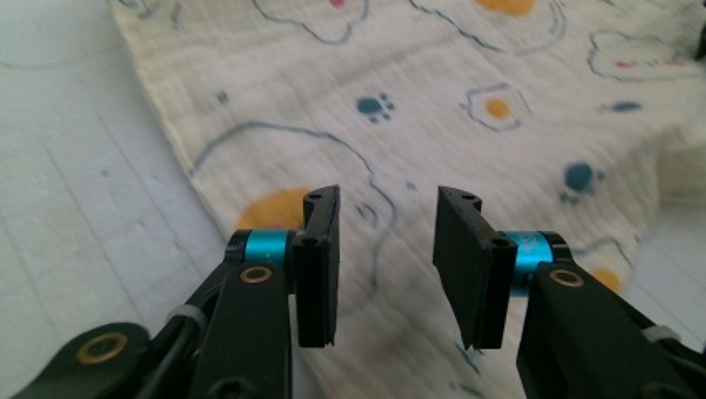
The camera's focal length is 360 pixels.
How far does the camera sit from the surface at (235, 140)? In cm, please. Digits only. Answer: 14
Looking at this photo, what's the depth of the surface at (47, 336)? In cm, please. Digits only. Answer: 10
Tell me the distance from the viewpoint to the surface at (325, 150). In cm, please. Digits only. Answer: 14
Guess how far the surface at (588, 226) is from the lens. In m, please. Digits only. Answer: 0.14
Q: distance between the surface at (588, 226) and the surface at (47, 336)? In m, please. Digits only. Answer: 0.18
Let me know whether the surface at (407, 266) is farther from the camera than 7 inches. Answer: No
